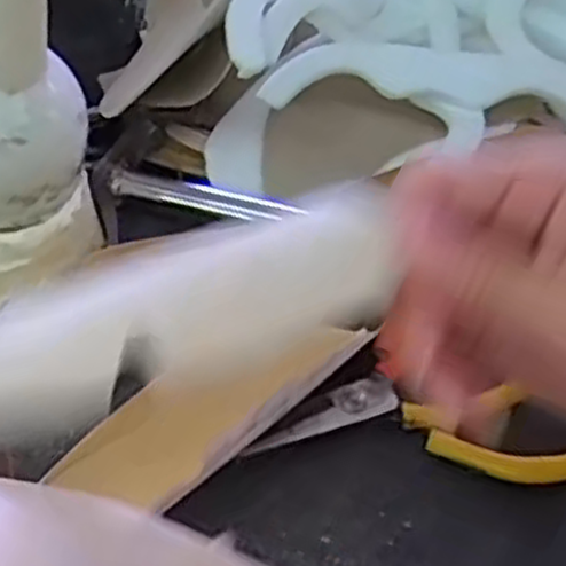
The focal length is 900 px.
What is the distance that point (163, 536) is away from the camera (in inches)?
9.10

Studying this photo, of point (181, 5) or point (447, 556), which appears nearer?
point (447, 556)

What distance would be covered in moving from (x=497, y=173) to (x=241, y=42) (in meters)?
0.240

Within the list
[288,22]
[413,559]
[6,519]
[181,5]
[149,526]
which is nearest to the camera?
[6,519]

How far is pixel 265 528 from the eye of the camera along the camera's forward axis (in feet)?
1.314

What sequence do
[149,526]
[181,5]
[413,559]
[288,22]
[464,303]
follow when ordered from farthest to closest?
[181,5] → [288,22] → [413,559] → [464,303] → [149,526]

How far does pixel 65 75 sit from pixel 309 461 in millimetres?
218

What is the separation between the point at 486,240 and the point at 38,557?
0.148m

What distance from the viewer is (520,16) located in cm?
54.4

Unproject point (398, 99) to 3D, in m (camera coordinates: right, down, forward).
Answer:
(0.064, -0.105, 0.525)

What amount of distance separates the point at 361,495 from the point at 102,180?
9.25 inches

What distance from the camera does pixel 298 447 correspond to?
42.5 centimetres

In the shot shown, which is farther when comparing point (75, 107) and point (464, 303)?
point (75, 107)

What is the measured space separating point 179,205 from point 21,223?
12.3 cm

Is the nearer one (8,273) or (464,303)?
(464,303)

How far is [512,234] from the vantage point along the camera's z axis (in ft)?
0.866

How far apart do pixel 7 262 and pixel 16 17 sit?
124 mm

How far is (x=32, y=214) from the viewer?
1.393ft

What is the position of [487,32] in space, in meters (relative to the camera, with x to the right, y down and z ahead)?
(0.119, -0.148, 0.549)

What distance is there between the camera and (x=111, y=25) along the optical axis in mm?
711

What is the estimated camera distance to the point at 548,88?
0.509 meters

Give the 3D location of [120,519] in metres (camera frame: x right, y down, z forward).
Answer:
(-0.041, 0.060, 0.226)

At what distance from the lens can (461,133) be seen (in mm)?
524
